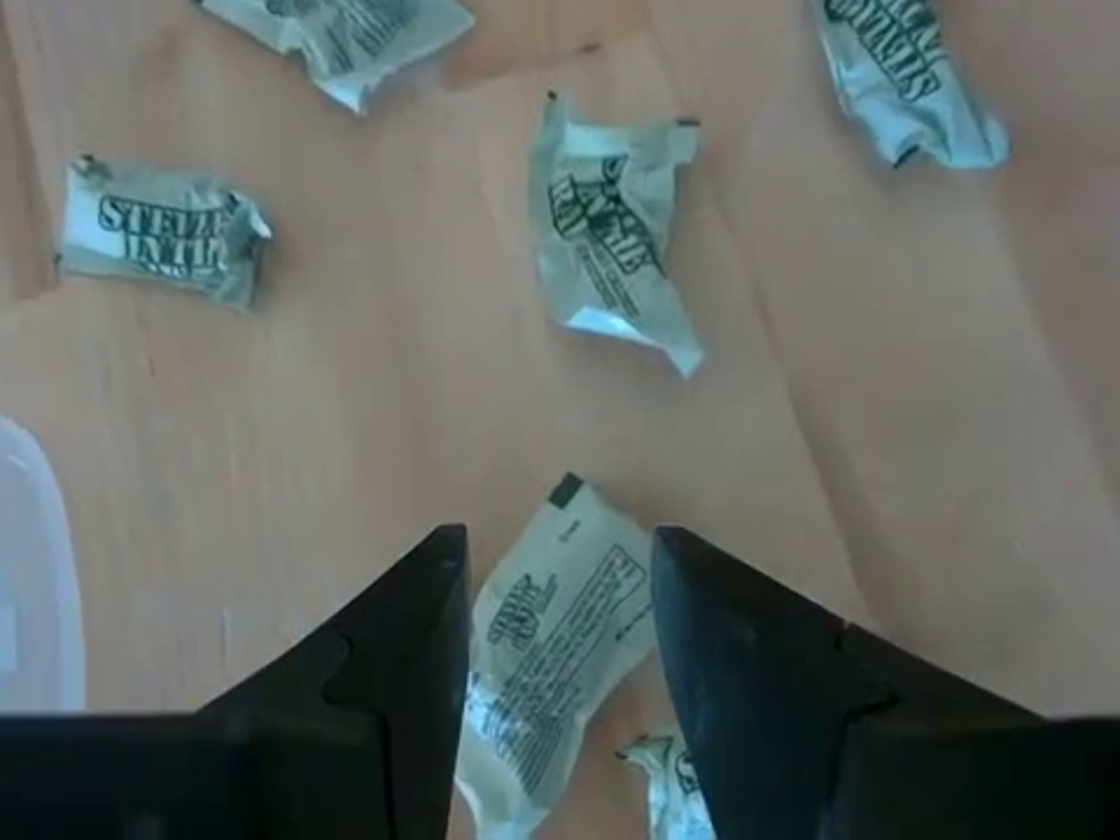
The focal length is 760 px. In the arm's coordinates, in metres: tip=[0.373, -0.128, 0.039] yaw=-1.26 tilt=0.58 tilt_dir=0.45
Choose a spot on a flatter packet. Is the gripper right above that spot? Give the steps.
Flatter packet: pixel (355, 36)
Going straight down, the gripper lands at: (564, 566)
Offset right in the picture ≈ -0.040 m
Offset up in the picture ≈ 0.104 m
Picture right, in the arm's axes = (cos(yaw), sin(yaw)) = (cos(-1.26), sin(-1.26)) = (0.306, -0.952)
Picture up, in the arm's axes = (-sin(yaw), cos(yaw)) = (0.952, 0.306)
Move = offset right × picture right + offset up × picture up = -0.040 × (0.306, -0.952) + 0.104 × (0.952, 0.306) = (0.087, 0.070) m
Target = tip + move = (0.373, -0.128) + (0.087, 0.070) = (0.460, -0.058) m
Length of the move = √(0.087² + 0.070²) = 0.112 m
Lined up (within 0.02 m)? 0.112 ≥ 0.02, so no
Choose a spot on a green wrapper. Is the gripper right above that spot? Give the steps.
Green wrapper: pixel (899, 85)
Going straight down, the gripper lands at: (564, 566)
Offset right in the picture ≈ 0.060 m
Offset up in the picture ≈ 0.083 m
Picture right, in the arm's axes = (cos(yaw), sin(yaw)) = (cos(-1.26), sin(-1.26)) = (0.306, -0.952)
Picture up, in the arm's axes = (-sin(yaw), cos(yaw)) = (0.952, 0.306)
Move = offset right × picture right + offset up × picture up = 0.060 × (0.306, -0.952) + 0.083 × (0.952, 0.306) = (0.097, -0.032) m
Target = tip + move = (0.373, -0.128) + (0.097, -0.032) = (0.470, -0.160) m
Length of the move = √(0.097² + (-0.032)²) = 0.102 m
Lined up (within 0.02 m)? 0.102 ≥ 0.02, so no
